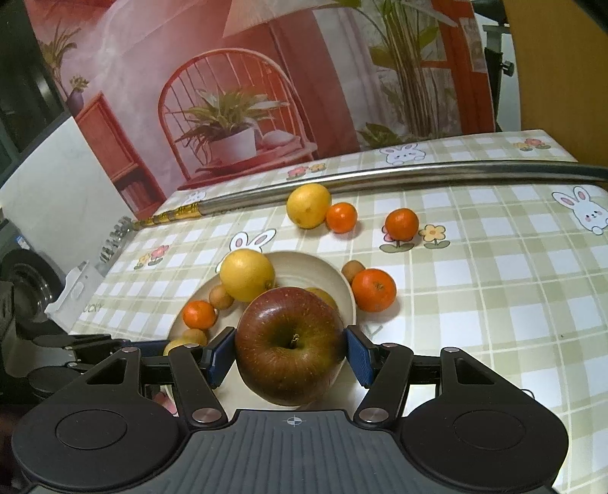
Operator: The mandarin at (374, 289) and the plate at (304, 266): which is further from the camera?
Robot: Of the pair the mandarin at (374, 289) and the plate at (304, 266), the one farther out is the plate.
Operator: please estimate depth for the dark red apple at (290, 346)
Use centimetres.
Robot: The scene depth at the dark red apple at (290, 346) is 12.7 cm.
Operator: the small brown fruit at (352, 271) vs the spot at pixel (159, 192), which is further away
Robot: Ranking the small brown fruit at (352, 271) and the spot at pixel (159, 192) by depth, the farther comes out as the spot at pixel (159, 192).
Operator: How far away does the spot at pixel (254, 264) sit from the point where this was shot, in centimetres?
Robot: The camera sees the spot at pixel (254, 264) at a depth of 27.4 cm.
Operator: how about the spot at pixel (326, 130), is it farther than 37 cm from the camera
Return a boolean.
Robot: true
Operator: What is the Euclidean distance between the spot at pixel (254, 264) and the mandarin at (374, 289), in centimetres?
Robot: The distance separating the spot at pixel (254, 264) and the mandarin at (374, 289) is roughly 11.6 cm.
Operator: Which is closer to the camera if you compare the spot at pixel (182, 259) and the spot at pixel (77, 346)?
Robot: Of the spot at pixel (182, 259) and the spot at pixel (77, 346), the camera is closer to the spot at pixel (77, 346).
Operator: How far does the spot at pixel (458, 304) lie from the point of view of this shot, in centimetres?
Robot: The distance between the lens and the spot at pixel (458, 304) is 21.4 cm.
